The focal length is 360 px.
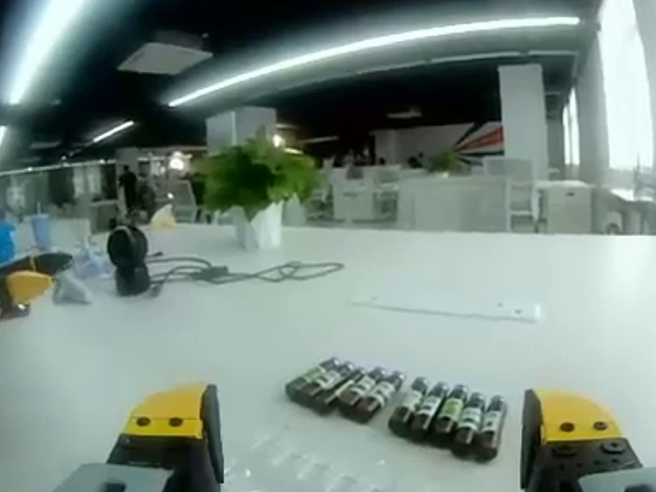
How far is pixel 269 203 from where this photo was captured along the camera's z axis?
0.994 m

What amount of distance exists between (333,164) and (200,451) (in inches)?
199.74

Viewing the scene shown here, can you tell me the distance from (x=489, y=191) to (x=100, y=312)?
1.252 metres

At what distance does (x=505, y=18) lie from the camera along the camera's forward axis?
296.7 cm

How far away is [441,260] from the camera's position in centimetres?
76.9

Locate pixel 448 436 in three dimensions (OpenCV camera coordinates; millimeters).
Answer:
(88, 151, 246)

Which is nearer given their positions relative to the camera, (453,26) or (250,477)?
(250,477)

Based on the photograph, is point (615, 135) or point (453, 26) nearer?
point (615, 135)

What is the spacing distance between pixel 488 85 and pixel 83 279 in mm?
5090

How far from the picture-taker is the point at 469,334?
428 mm

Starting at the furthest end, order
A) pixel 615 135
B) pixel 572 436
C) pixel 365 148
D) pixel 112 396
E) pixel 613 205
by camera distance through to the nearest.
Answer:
1. pixel 365 148
2. pixel 615 135
3. pixel 613 205
4. pixel 112 396
5. pixel 572 436

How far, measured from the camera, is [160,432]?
8.0cm

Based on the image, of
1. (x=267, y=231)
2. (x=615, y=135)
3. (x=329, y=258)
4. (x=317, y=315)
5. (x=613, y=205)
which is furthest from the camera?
(x=615, y=135)

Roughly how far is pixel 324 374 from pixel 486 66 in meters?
5.211

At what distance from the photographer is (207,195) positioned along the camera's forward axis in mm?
956

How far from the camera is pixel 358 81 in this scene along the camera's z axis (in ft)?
15.441

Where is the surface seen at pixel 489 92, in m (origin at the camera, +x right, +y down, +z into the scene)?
(2.195, -2.128, 4.358)

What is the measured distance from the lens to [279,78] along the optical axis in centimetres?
445.7

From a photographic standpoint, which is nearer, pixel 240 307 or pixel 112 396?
pixel 112 396

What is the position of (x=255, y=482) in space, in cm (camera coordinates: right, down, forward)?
(-5.9, 17.4, 22.5)

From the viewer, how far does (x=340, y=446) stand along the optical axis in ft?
0.861

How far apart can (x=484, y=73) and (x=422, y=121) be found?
1.161 metres

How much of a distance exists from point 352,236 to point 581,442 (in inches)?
41.68
